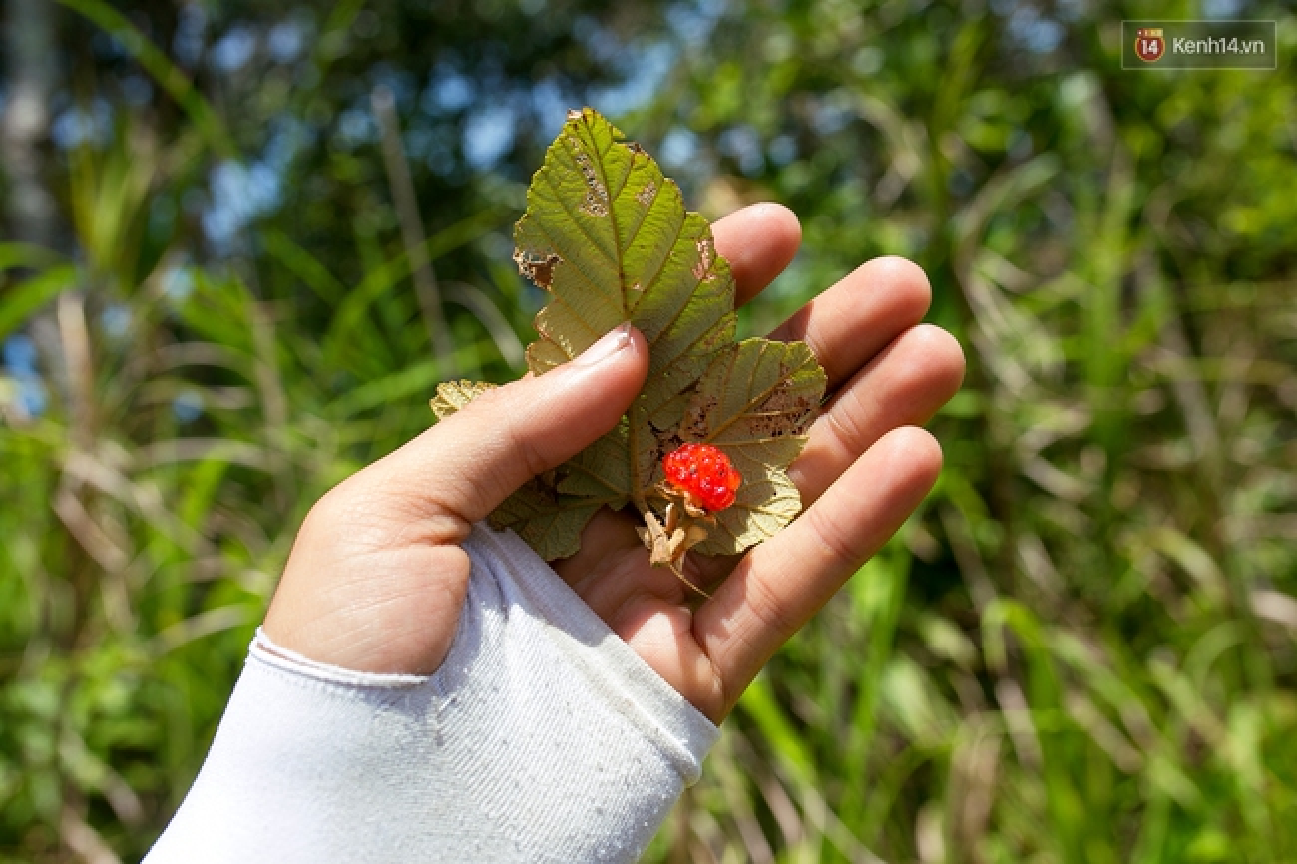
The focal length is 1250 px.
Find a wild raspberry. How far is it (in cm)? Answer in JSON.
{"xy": [703, 475], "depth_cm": 25.7}
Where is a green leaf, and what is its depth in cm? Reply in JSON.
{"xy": [685, 332], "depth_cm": 26.2}
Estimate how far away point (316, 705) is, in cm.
23.9
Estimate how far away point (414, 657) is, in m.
0.244
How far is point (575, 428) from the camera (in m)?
0.253
